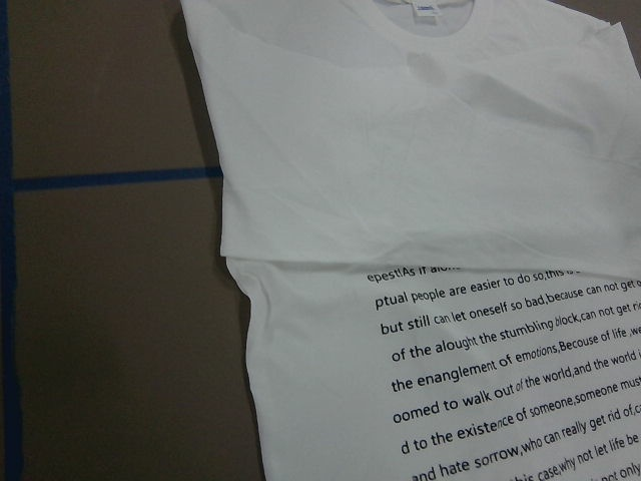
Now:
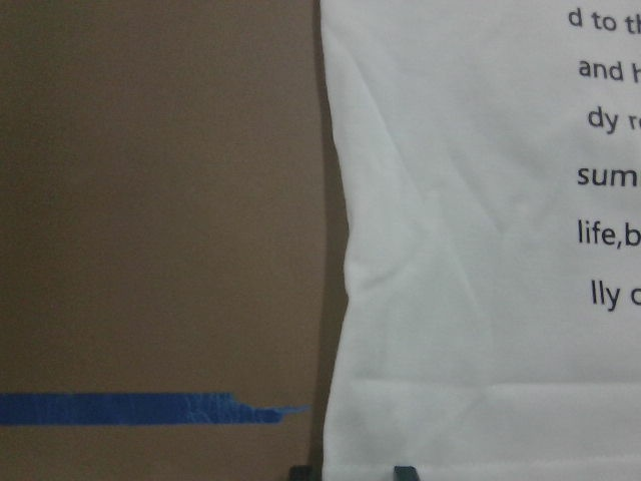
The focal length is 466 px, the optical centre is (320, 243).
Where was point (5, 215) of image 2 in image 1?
out of view
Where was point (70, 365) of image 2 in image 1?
out of view
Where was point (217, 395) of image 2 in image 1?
out of view
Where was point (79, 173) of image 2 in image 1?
out of view
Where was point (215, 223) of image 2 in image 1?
out of view
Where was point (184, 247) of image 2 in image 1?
out of view
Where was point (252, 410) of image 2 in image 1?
out of view
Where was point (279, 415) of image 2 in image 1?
out of view
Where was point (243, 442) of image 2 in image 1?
out of view
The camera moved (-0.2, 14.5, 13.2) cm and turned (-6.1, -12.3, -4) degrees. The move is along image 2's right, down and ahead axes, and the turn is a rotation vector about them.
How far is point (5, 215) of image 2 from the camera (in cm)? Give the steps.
Match in image 1: out of view, so can't triangulate
Depth ≈ 15.0 cm
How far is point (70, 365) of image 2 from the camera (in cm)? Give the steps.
Match in image 1: out of view, so can't triangulate
Depth ≈ 14.6 cm
